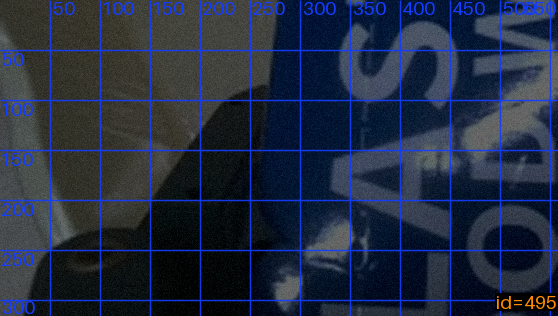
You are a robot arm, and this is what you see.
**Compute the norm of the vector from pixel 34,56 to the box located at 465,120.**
198 mm

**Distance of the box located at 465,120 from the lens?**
79 mm

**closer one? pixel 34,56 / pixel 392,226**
pixel 392,226

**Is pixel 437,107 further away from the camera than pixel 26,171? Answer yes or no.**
no

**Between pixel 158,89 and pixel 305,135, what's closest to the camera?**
pixel 305,135

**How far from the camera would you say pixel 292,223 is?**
80 mm

